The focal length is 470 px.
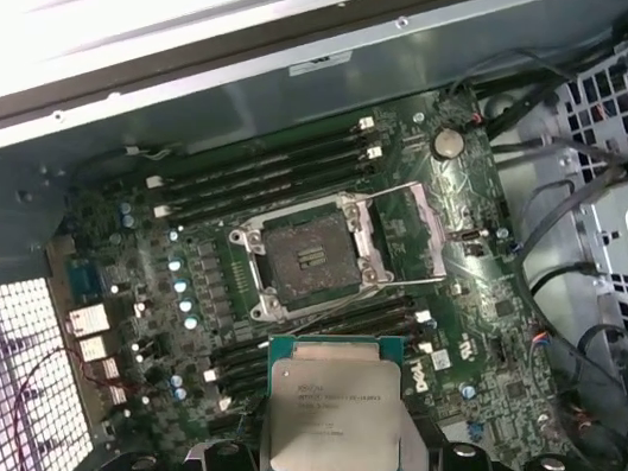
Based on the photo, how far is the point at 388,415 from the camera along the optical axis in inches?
6.07

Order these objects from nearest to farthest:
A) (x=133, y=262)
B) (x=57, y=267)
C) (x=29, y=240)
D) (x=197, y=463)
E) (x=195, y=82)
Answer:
(x=197, y=463) < (x=195, y=82) < (x=29, y=240) < (x=57, y=267) < (x=133, y=262)

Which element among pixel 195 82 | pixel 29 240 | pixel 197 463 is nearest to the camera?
pixel 197 463

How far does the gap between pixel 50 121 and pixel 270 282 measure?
183 millimetres

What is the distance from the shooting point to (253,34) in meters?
0.177

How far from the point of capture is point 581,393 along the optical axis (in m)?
0.335

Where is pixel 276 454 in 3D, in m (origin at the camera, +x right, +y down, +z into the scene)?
(-0.013, 0.072, 0.155)

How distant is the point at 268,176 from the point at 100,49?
161 mm

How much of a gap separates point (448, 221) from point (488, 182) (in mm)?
40

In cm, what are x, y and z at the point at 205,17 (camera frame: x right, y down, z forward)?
(-8.0, -16.2, 34.4)

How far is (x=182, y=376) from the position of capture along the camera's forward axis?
323 mm

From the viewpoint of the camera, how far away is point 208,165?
32.6 centimetres

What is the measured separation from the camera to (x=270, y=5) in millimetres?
344

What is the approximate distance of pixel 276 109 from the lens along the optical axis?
278mm

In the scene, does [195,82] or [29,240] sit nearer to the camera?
[195,82]

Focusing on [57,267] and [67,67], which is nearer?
[57,267]

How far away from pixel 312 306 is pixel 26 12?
0.995ft

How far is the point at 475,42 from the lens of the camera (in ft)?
0.809

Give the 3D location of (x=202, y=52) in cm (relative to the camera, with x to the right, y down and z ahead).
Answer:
(-4.2, -6.9, 17.7)

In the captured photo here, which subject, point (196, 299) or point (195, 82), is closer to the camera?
point (195, 82)

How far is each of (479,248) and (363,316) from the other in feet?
0.307

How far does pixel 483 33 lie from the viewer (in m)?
0.234

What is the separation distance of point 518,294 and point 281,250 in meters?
0.170
